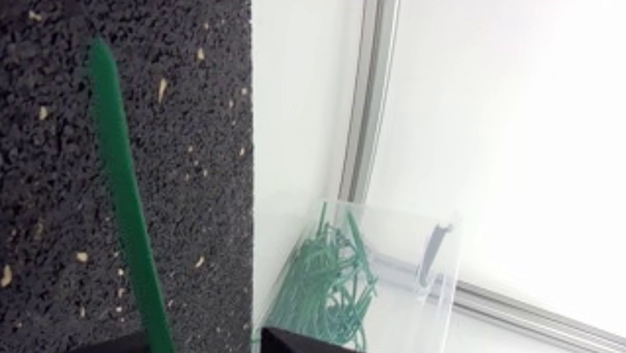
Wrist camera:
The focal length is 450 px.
<question>For this image, determine the depth of the spot at <493, 263>. Tell me briefly.</question>
<answer>The depth is 72.8 cm.</answer>
<question>For this image, determine the depth of the spot at <497, 142>. Tell me briefly.</question>
<answer>The depth is 60.0 cm.</answer>
<question>For this image, determine the depth of the spot at <258, 269>. Tell me briefly.</question>
<answer>The depth is 35.1 cm.</answer>
<question>For this image, determine the depth of the spot at <530, 173>. Tell me briefly.</question>
<answer>The depth is 60.5 cm.</answer>
